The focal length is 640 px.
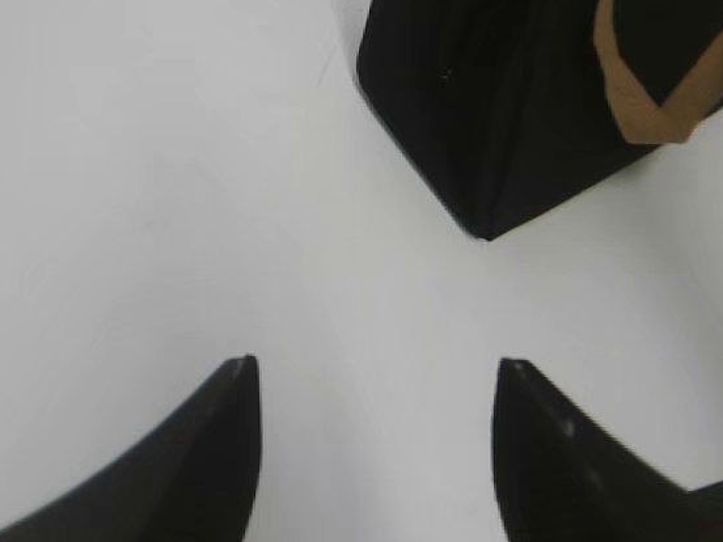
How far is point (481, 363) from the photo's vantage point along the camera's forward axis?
37.5 cm

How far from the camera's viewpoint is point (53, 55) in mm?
446

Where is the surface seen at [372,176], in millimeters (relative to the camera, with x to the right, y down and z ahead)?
(7, -62, 418)

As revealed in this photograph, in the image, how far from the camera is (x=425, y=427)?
362 millimetres

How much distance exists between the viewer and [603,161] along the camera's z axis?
0.390 m

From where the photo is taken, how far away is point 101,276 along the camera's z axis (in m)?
0.389

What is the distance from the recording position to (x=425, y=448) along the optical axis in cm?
35.8

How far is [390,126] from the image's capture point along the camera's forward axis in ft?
1.379

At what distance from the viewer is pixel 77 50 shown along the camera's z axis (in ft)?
1.470

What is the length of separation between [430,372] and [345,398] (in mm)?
51

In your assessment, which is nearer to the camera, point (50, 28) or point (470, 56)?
point (470, 56)

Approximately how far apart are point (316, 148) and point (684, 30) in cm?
22.3

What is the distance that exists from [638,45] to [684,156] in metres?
0.140

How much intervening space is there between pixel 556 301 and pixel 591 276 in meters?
0.029

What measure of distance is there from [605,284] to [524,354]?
0.069 metres

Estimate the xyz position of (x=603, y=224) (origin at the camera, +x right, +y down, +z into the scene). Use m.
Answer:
(0.153, -0.030, 0.409)

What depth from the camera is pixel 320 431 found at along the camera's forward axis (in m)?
0.360

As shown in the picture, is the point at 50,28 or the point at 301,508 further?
the point at 50,28

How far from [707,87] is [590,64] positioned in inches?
4.18

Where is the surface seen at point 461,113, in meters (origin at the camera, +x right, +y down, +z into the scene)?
(0.055, -0.087, 0.351)
